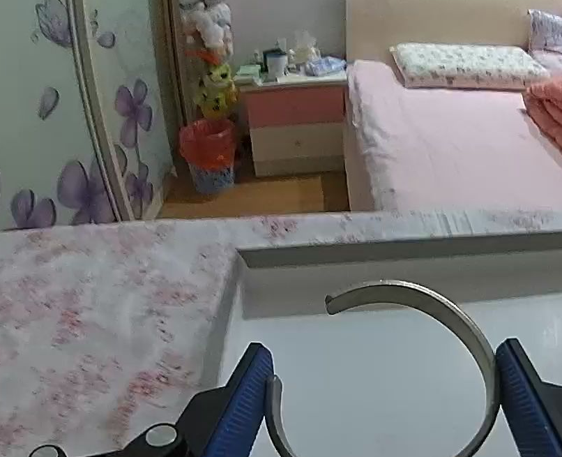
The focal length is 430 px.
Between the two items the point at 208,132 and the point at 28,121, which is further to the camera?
the point at 208,132

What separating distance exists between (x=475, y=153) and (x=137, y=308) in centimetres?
108.6

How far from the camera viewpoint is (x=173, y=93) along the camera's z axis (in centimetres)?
213.6

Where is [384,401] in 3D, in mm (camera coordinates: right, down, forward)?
(49, 86, 197)

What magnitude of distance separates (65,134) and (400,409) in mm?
1362

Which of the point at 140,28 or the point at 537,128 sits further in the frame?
the point at 140,28

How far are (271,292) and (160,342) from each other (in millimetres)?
77

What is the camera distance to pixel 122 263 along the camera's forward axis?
12.88 inches

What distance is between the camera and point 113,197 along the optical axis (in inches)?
61.57

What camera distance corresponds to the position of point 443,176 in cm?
102.2

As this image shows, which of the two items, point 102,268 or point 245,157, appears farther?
point 245,157

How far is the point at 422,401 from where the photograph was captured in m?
0.193

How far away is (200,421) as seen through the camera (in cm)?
8.5

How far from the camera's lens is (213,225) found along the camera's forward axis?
1.173ft

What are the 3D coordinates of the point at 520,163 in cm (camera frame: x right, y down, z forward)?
(65.0, -18.6, 104.5)

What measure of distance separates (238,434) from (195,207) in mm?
1876

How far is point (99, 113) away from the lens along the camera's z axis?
4.576 ft

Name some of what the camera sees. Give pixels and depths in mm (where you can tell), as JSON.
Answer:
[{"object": "pink floral cloth", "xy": [38, 345], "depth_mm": 260}, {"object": "open cuff bangle", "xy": [386, 400]}, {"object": "grey tray", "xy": [456, 255], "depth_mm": 252}]
